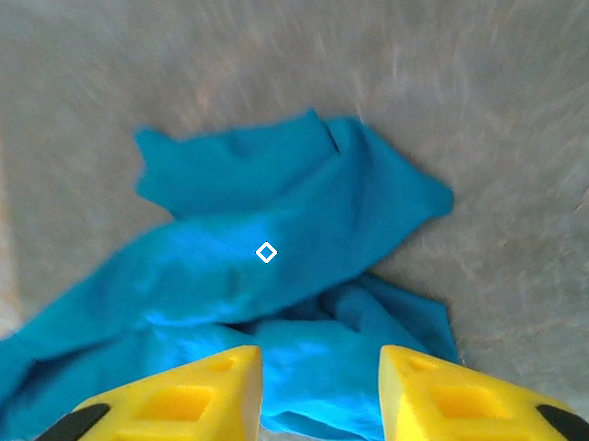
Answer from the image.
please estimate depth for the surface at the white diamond 24.2 cm
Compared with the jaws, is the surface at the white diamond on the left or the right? left
